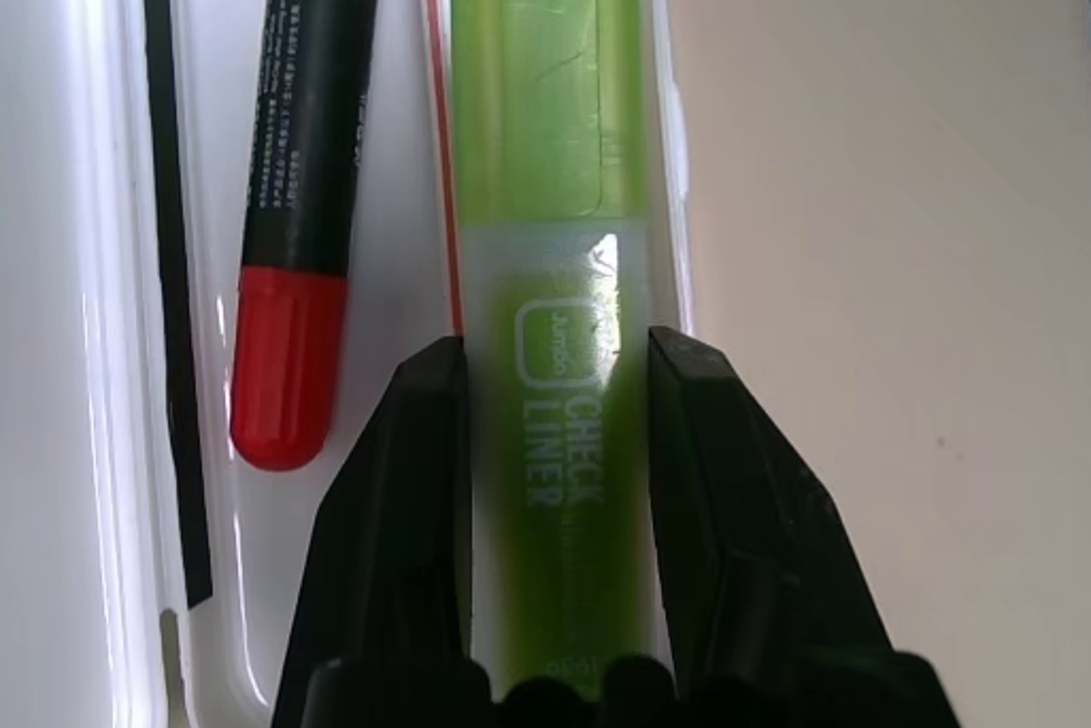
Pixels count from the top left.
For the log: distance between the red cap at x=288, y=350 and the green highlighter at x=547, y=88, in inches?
About 2 inches.
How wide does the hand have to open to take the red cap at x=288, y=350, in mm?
About 16 millimeters.
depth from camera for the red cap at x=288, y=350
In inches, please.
About 5 inches.
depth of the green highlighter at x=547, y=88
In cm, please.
About 11 centimeters.
